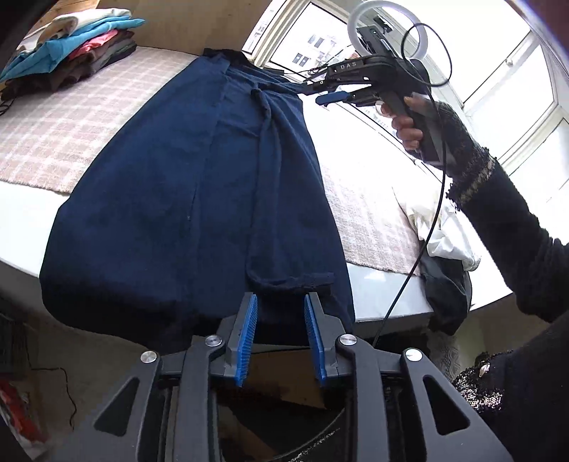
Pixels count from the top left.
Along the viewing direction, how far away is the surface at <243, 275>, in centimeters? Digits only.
17.3
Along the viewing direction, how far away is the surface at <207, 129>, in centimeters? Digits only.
22.9
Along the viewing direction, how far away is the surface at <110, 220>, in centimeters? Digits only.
12.8
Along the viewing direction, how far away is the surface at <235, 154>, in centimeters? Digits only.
23.5
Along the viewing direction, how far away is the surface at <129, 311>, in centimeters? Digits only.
11.9
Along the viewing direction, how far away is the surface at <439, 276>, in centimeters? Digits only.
32.0
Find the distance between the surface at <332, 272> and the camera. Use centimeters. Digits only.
20.6
